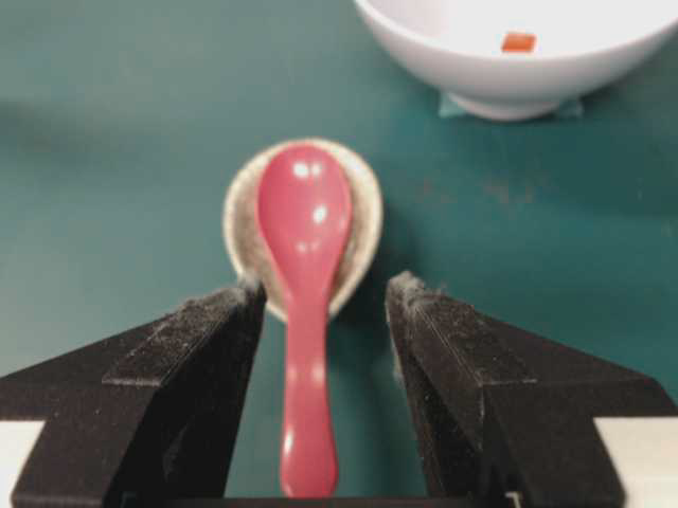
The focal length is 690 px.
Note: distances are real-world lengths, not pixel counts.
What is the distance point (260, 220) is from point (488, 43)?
0.16 meters

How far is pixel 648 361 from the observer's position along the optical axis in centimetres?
25.0

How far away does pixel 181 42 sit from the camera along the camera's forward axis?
0.40 m

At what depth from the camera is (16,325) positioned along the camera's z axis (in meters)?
0.29

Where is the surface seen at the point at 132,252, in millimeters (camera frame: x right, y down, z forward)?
(-91, -5, 312)

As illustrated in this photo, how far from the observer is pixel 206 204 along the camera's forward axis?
1.063 ft

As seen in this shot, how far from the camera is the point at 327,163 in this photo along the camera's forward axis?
28.8 cm

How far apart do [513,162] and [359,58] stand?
11.0 centimetres

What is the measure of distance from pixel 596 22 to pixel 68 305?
282 millimetres

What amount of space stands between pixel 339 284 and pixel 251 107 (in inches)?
5.49

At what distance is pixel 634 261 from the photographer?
0.904ft

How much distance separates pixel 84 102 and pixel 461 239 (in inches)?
8.87

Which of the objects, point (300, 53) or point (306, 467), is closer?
point (306, 467)

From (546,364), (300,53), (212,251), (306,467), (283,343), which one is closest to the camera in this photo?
(546,364)

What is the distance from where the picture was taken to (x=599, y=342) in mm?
257

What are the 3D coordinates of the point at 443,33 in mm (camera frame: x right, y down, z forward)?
(55, -117, 350)

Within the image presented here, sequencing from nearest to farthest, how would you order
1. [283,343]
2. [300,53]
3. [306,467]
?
[306,467] < [283,343] < [300,53]

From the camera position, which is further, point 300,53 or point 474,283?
point 300,53

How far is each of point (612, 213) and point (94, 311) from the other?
225 millimetres

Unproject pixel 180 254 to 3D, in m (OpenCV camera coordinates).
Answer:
(-0.069, -0.004, 0.308)

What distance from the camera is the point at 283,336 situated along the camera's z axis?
0.909 ft

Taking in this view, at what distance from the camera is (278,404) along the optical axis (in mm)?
259

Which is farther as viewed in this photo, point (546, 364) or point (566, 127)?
point (566, 127)
